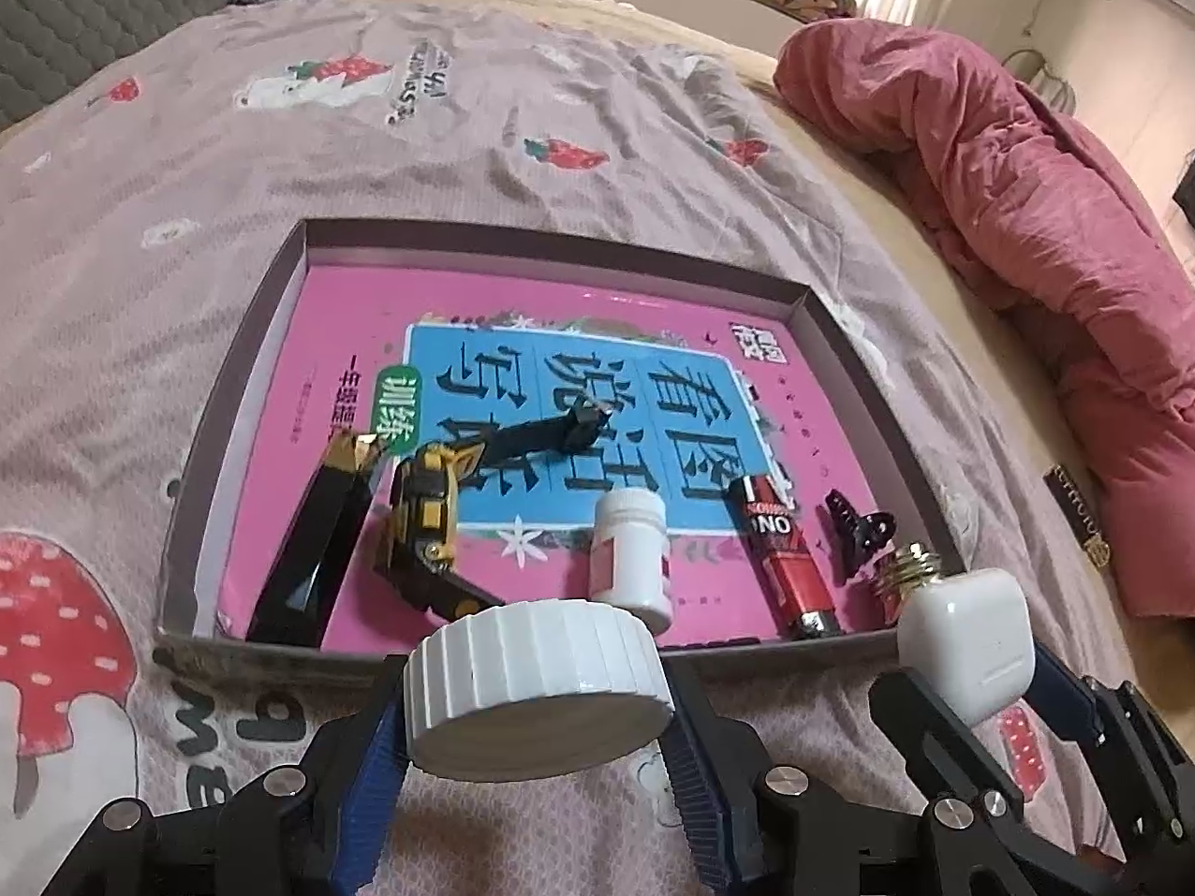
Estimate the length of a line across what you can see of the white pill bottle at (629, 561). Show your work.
True size ≈ 2.5 cm
Opposite edges: (589, 561), (667, 561)
Size in the image = 667 - 589 = 78 px
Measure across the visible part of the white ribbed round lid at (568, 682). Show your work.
True size ≈ 4.5 cm
Opposite edges: (405, 715), (661, 664)
Size in the image = √((661 - 405)² + (715 - 664)²) = 261 px
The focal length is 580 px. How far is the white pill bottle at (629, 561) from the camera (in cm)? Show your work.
Depth = focal length · true size / size in the image = 580 · 2.5 / 78 = 18.6 cm
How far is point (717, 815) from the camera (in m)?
0.07
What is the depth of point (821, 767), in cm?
19.3
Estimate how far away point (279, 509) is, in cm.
19.2
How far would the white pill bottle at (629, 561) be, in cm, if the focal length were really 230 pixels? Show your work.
Depth = focal length · true size / size in the image = 230 · 2.5 / 78 = 7.4 cm
